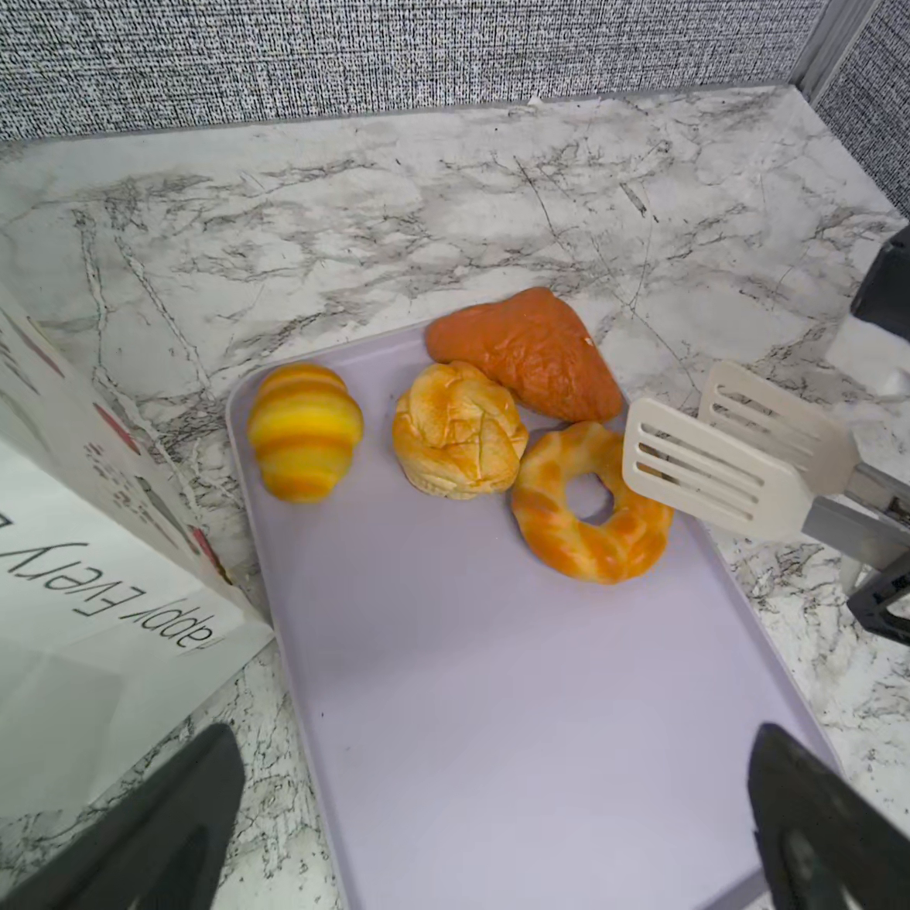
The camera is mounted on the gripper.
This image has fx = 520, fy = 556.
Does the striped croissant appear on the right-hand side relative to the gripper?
No.

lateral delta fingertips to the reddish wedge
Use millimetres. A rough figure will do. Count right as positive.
30

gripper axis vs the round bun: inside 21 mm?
No.

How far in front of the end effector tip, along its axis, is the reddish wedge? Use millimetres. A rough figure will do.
281

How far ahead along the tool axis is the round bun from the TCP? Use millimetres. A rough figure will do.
229

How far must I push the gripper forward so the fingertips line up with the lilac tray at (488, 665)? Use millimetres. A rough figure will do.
157

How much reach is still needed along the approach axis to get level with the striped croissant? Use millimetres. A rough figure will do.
220

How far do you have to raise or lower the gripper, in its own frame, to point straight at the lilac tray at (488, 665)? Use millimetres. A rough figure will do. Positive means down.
148

